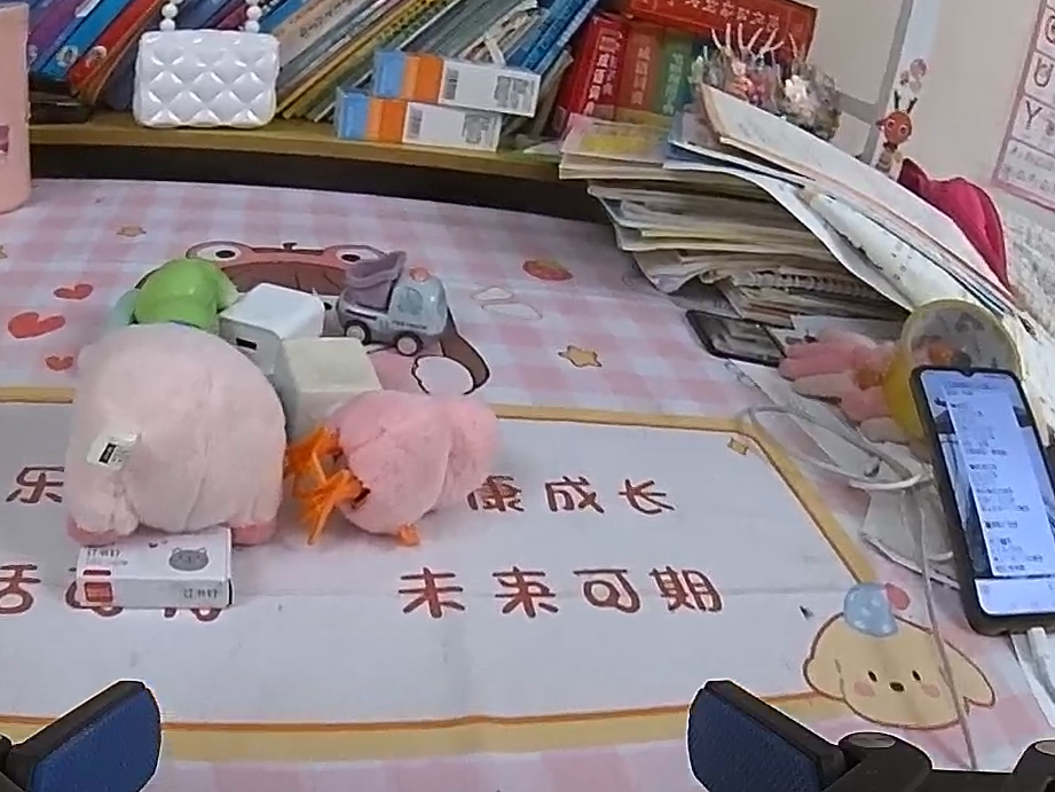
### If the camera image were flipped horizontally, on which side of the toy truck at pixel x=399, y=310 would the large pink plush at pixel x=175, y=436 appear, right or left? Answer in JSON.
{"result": "right"}

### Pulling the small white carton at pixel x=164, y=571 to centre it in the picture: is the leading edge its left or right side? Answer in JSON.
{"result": "right"}

